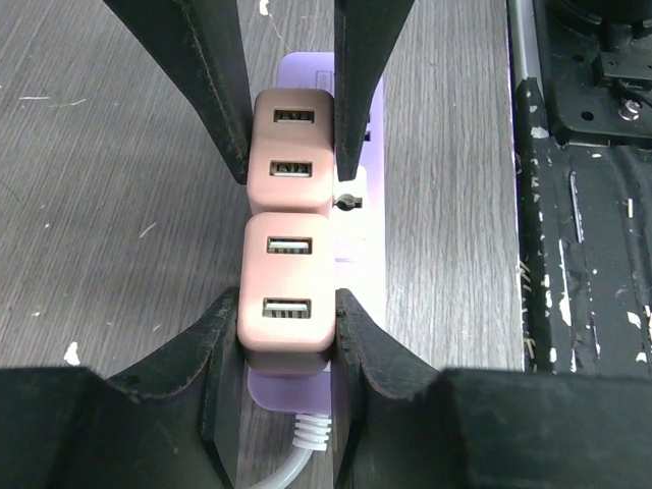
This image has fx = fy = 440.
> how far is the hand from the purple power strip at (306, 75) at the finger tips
Approximately 105 mm.
